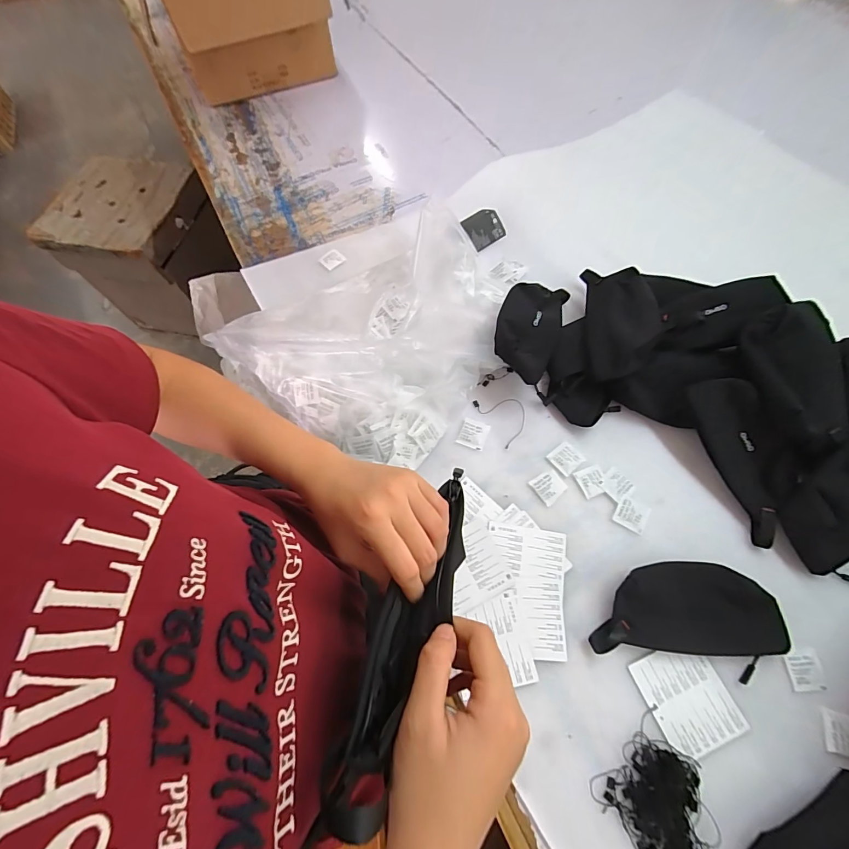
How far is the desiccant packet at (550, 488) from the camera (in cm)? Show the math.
Opposite edges: (538, 475), (558, 498)
True size ≈ 4.4 cm
Size in pixels = √((558 - 538)² + (498 - 475)²) = 30 px
Focal length ≈ 390 px
Distance from the camera = focal length · true size / size in pixels = 390 · 4.4 / 30 = 57.2 cm
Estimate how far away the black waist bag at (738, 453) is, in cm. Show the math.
Opposite edges: (717, 378), (769, 548)
True size ≈ 23.4 cm
Size in pixels = √((769 - 717)² + (548 - 378)²) = 178 px
Distance from the camera = focal length · true size / size in pixels = 390 · 23.4 / 178 = 51.3 cm
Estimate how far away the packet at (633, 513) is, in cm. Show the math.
Opposite edges: (616, 506), (647, 522)
True size ≈ 4.8 cm
Size in pixels = √((647 - 616)² + (522 - 506)²) = 35 px
Distance from the camera = focal length · true size / size in pixels = 390 · 4.8 / 35 = 53.5 cm
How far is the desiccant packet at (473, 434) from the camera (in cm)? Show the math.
Opposite edges: (478, 421), (468, 448)
True size ≈ 4.3 cm
Size in pixels = √((478 - 468)² + (448 - 421)²) = 29 px
Distance from the camera = focal length · true size / size in pixels = 390 · 4.3 / 29 = 57.8 cm
